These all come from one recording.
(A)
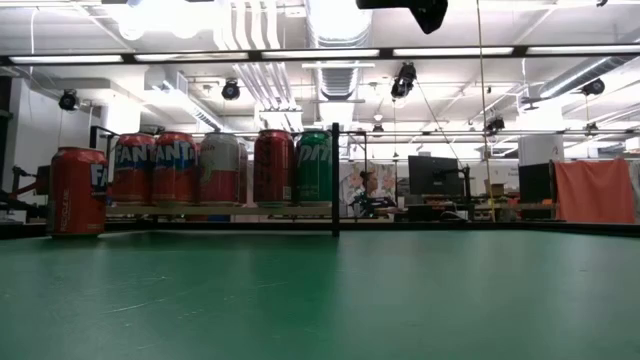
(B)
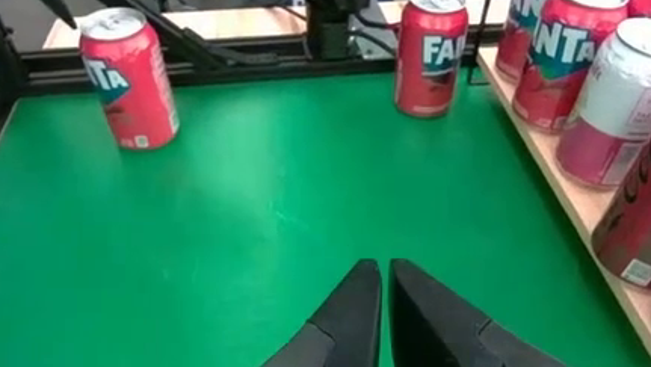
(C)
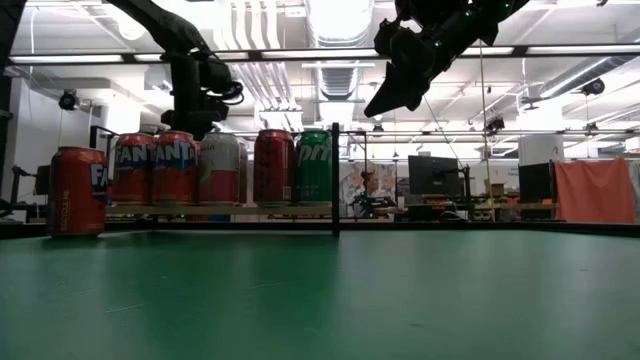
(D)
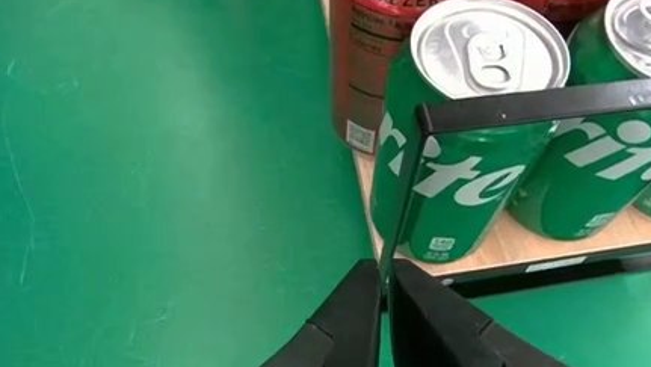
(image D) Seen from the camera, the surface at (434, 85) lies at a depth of 159mm.
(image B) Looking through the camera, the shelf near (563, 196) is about 400mm away.
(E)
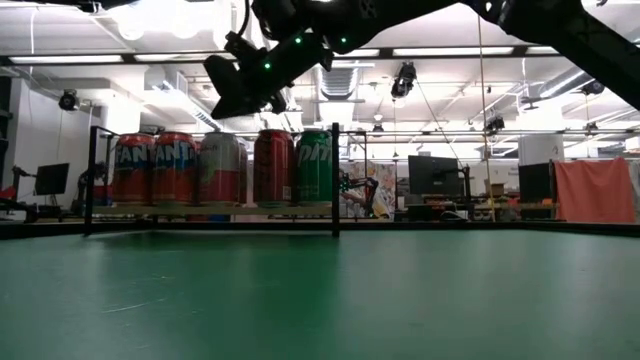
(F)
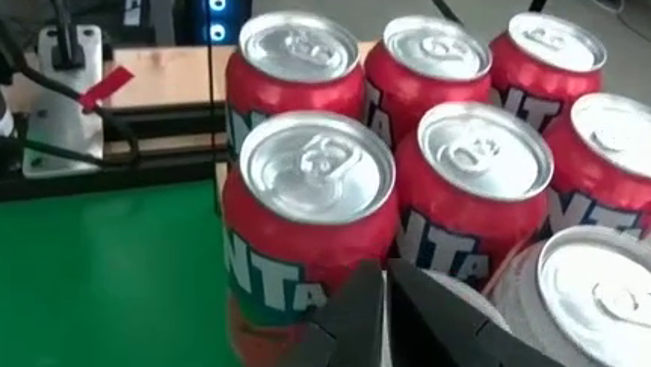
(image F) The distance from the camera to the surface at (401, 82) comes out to 224mm.
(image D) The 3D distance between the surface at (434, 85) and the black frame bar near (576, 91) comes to 42mm.
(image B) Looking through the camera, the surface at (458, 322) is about 74mm away.
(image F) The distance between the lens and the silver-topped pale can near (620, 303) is 144mm.
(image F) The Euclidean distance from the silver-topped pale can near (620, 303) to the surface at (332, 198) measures 94mm.
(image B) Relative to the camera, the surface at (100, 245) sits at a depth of 414mm.
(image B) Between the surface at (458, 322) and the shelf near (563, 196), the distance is 372mm.
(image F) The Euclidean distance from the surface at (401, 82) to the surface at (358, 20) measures 2286mm.
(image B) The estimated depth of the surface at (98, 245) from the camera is 414mm.
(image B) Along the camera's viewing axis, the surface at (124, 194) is 455mm out.
